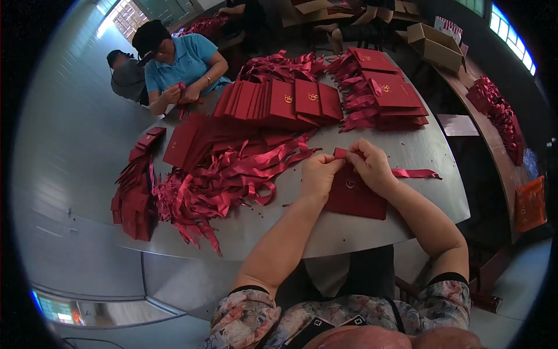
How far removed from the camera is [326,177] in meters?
0.335

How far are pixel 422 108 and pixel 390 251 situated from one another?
42.0 cm

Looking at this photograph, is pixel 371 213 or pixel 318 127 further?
pixel 318 127

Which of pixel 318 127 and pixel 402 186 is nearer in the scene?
pixel 402 186

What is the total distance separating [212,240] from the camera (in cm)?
43.9

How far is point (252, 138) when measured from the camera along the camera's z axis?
47.7 centimetres

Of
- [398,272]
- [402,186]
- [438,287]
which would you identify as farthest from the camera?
[398,272]

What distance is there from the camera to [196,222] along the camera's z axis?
47.2cm

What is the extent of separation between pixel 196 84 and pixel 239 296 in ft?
2.864

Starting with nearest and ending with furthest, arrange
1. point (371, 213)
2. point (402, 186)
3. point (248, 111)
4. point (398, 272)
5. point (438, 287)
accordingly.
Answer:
point (438, 287) < point (402, 186) < point (371, 213) < point (248, 111) < point (398, 272)

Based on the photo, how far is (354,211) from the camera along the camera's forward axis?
37.5 centimetres

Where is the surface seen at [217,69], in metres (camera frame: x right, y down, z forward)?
(-0.347, -0.582, 0.714)

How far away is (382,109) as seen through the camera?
0.387 metres

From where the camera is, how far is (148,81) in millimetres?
652

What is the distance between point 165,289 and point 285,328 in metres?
1.865

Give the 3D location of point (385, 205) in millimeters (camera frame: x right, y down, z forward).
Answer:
(214, 44, 343)

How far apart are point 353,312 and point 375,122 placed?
459 millimetres

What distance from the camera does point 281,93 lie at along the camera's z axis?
44.4 cm

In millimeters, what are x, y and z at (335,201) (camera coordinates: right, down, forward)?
(112, 38, 394)

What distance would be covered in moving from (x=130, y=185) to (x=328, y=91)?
0.877 metres

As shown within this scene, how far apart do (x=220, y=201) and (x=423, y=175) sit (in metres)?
0.520

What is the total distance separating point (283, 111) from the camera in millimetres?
427
